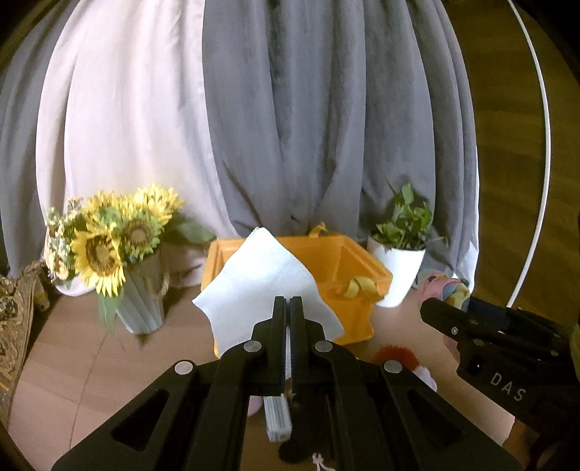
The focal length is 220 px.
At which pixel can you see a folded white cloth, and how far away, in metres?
(265, 283), 0.136 metres

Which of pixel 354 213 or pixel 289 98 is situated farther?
pixel 354 213

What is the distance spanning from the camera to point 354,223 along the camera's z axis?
0.52 metres

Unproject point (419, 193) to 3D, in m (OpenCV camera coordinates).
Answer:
(0.324, -0.130, 0.471)

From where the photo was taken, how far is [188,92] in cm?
35.6

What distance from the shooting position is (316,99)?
0.41m

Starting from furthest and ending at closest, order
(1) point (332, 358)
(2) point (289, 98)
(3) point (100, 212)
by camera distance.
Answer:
(2) point (289, 98), (3) point (100, 212), (1) point (332, 358)

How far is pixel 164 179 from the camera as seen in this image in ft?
1.28

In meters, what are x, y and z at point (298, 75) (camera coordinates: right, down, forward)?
(0.020, -0.339, 0.349)

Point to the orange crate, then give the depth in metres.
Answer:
[357, 286], 0.301 metres

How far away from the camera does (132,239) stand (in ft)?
0.81

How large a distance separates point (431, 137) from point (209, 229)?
56.2 cm

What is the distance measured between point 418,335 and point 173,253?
0.57 metres

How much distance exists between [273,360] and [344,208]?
1.467 ft

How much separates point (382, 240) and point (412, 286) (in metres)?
0.24

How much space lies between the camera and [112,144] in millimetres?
310

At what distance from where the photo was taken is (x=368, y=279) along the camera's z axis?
0.30m

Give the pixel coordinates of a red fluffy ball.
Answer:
(397, 357)

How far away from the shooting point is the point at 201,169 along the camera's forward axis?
420 mm

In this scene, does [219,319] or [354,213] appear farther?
[354,213]
